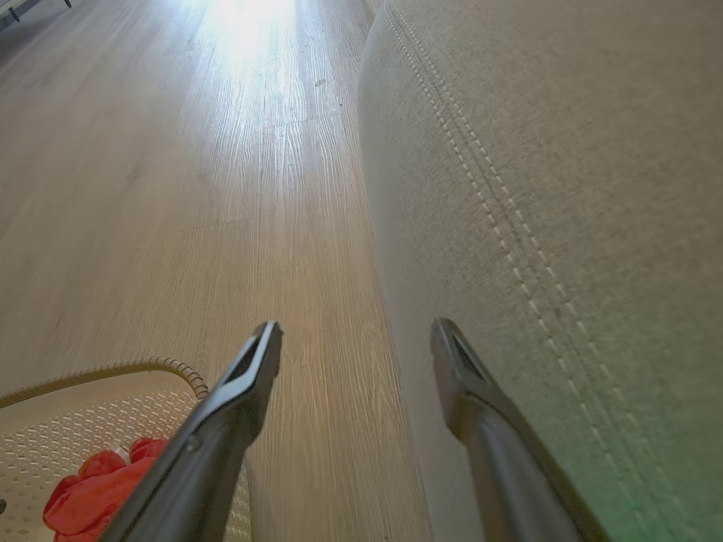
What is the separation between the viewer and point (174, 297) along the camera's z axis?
561mm

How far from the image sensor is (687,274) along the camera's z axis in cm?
10.3

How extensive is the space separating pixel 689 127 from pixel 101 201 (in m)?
0.890

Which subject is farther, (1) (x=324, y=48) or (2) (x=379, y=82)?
(1) (x=324, y=48)

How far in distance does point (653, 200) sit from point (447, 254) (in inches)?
3.23

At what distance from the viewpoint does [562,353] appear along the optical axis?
0.383 feet

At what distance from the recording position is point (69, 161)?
851 millimetres

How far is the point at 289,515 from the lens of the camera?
376mm

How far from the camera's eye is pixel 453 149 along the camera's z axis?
187mm

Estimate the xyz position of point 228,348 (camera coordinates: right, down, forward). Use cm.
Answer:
(-17.8, 10.4, 49.7)

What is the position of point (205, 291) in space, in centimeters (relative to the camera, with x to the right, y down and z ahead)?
(-23.7, 3.2, 56.2)

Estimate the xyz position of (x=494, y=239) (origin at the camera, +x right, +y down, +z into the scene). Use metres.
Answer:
(0.052, -0.013, 0.149)

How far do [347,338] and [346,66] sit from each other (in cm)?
78.0

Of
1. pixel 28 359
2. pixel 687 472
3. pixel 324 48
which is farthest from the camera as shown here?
pixel 324 48

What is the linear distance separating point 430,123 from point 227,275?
0.448 meters

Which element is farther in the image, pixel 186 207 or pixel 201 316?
pixel 186 207

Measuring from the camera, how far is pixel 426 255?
20.3cm

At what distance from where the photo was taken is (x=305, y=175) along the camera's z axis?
0.709 m

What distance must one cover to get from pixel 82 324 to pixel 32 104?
99.9 cm

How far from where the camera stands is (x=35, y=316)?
1.884 ft

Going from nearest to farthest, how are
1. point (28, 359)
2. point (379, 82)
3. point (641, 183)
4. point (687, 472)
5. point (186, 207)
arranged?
point (687, 472) < point (641, 183) < point (379, 82) < point (28, 359) < point (186, 207)

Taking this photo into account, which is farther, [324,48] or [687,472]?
[324,48]

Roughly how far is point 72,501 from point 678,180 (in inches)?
19.46
